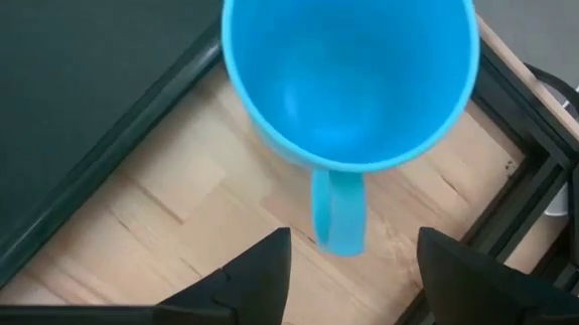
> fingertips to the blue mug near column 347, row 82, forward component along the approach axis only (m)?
0.10 m
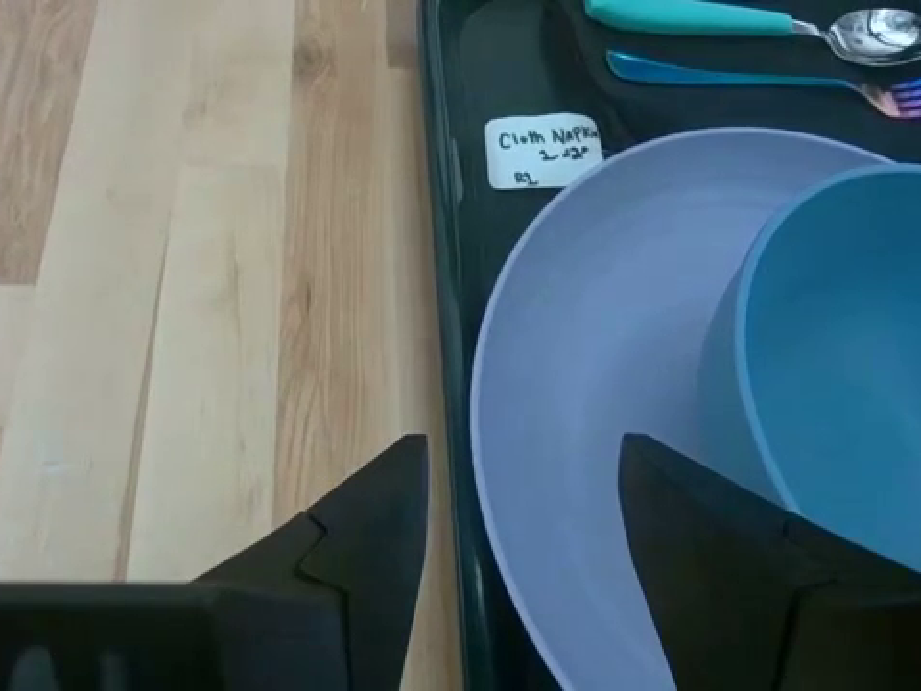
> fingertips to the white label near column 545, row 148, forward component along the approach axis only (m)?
0.19 m
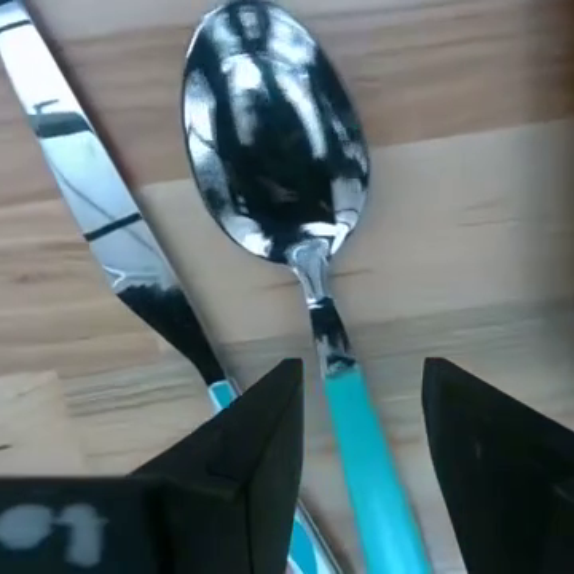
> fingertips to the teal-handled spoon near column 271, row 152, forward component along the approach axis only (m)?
0.02 m
